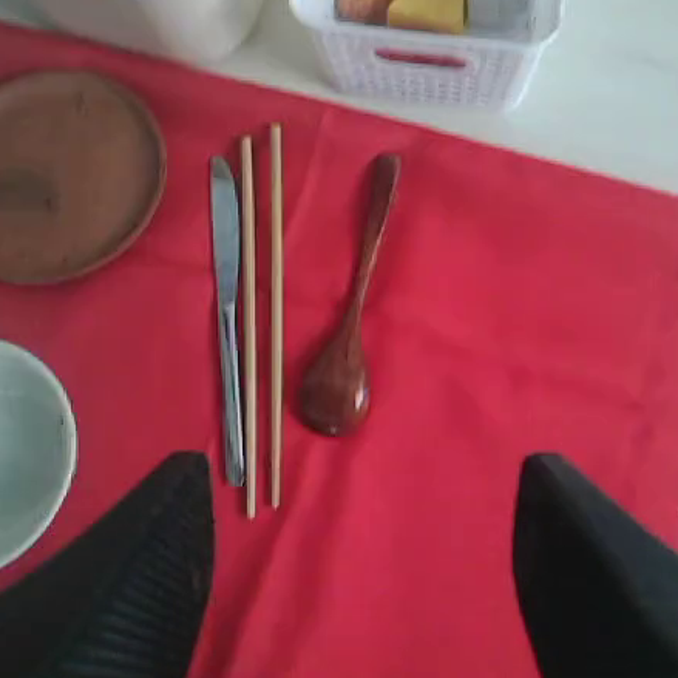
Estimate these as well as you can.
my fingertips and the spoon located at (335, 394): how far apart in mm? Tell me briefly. My estimate: 310 mm.
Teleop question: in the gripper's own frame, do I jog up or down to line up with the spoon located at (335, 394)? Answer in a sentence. The gripper should go down.
